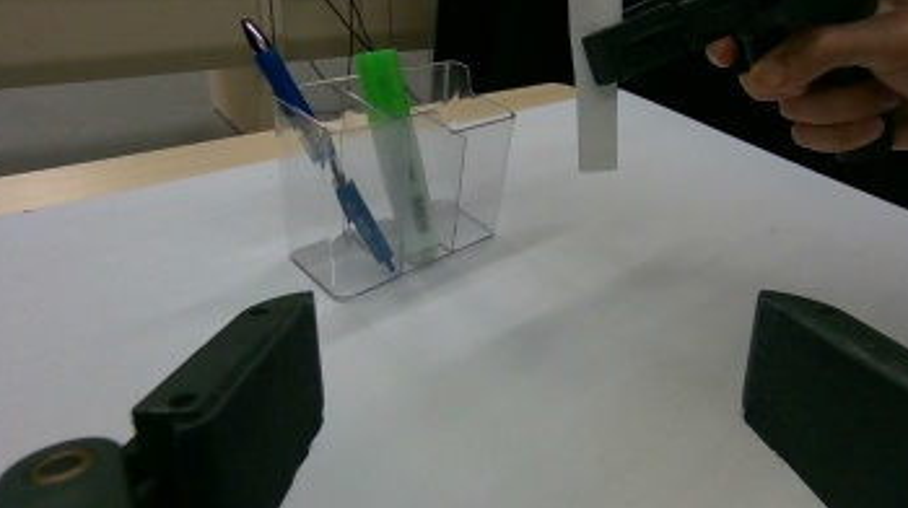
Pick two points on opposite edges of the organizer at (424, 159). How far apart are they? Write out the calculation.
True size ≈ 13.2 cm
Edges: (283, 197), (506, 162)
Size in the image = √((506 − 283)² + (197 − 162)²) = 226 px
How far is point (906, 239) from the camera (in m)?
0.464
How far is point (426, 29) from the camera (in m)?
1.858
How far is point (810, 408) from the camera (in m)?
0.087
